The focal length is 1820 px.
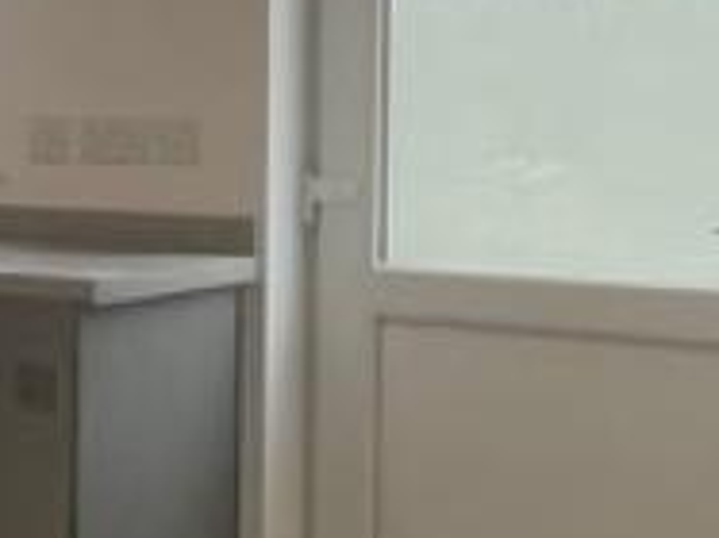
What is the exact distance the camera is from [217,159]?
318cm

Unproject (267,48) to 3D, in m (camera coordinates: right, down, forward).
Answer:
(-0.15, -0.36, 3.13)

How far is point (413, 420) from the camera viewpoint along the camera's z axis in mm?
3254

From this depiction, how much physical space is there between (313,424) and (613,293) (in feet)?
1.80

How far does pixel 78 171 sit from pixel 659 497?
3.47ft

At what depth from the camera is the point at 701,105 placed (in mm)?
3036

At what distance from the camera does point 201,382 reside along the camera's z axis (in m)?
3.05

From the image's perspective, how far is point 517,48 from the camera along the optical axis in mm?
3150

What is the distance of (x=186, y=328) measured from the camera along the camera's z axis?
299 cm

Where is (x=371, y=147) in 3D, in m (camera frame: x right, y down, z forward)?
(0.01, -0.20, 3.23)

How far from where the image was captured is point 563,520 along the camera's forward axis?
10.4ft

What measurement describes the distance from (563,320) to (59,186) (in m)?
0.87

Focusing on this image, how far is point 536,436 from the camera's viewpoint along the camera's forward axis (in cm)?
317

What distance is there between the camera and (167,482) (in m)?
2.93

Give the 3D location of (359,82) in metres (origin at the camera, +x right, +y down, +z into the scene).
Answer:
(-0.01, -0.31, 3.23)
